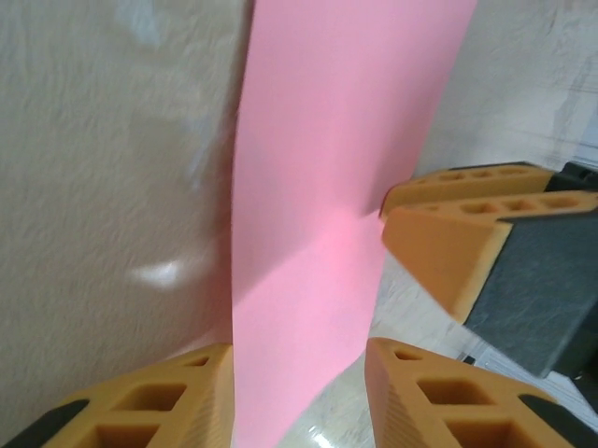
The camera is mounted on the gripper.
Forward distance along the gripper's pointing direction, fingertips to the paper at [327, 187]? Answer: 4.1 cm ahead.
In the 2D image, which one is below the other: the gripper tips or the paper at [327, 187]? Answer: The gripper tips appear below the paper at [327, 187] in the 2D image.
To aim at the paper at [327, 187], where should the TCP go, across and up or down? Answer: It needs 0.9 cm right and 3.1 cm up.
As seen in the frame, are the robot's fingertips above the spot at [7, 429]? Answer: Yes.
